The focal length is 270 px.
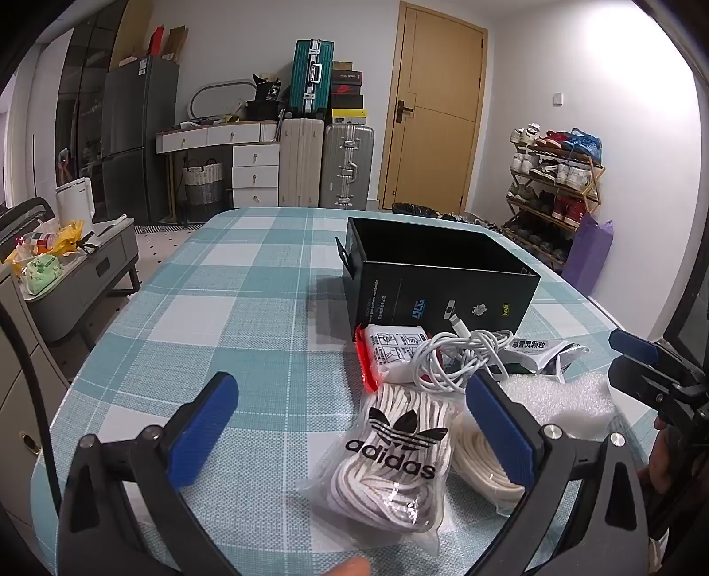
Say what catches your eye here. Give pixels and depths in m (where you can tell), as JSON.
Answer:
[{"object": "low grey cabinet", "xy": [89, 284]}, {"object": "wooden door", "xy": [434, 111], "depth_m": 1.996}, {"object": "checked tablecloth", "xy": [200, 310], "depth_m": 0.236}, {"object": "shoe rack", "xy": [559, 186], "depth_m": 1.137}, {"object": "coiled white cable", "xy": [461, 359]}, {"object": "foil sachet", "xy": [536, 352], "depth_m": 0.175}]

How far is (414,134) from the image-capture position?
2112mm

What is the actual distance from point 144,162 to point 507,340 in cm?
233.4

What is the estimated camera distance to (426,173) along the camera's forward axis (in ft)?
7.64

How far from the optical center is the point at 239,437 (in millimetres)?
137

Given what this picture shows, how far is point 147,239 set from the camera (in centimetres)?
147.9

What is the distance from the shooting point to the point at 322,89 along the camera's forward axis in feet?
4.89

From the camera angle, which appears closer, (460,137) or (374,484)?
(374,484)

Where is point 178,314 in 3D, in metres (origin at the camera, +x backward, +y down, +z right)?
(-0.225, 0.020, -0.170)

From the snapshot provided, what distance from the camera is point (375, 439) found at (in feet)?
0.40

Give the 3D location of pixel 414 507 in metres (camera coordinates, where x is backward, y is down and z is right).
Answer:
(-0.088, 0.091, 0.026)

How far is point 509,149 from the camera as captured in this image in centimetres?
182.0

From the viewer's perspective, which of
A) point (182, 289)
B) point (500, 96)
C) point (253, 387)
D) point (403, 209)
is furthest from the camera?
point (500, 96)

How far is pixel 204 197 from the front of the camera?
5.565 ft

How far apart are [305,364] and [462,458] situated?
0.423 feet

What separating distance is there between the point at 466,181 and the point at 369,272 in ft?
8.95

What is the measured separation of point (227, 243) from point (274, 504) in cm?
36.4

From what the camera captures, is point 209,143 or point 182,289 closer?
point 182,289
